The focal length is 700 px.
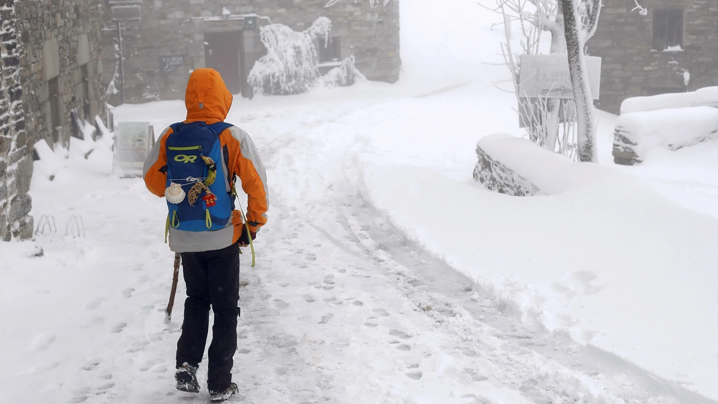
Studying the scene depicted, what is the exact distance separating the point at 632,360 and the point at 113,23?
59.1 feet

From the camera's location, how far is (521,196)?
22.2 ft

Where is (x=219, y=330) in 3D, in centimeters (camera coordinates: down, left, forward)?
(67, 73, 364)

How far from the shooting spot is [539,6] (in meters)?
8.43

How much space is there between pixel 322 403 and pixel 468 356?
987mm

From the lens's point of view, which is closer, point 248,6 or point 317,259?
point 317,259

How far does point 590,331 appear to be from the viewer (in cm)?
416

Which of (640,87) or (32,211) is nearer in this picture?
(32,211)

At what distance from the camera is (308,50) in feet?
68.0

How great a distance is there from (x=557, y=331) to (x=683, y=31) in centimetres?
1596

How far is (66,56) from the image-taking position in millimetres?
10336

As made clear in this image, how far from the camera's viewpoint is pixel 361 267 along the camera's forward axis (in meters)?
5.87

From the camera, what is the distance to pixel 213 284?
3.62 m

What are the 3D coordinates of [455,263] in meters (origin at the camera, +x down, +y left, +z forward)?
(0.50, -0.78, 5.63)

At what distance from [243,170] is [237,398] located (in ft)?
3.95

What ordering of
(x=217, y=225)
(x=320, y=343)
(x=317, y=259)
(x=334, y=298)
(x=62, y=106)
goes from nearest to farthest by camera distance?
(x=217, y=225)
(x=320, y=343)
(x=334, y=298)
(x=317, y=259)
(x=62, y=106)

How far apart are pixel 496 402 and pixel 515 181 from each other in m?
4.00

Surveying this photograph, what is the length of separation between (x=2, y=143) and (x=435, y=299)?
374 cm

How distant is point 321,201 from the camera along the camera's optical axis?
8320mm

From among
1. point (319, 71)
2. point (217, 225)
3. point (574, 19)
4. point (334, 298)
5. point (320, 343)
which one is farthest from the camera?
point (319, 71)

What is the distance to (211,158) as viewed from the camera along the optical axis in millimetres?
3494

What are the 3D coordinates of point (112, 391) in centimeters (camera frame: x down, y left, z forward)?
(102, 133, 376)
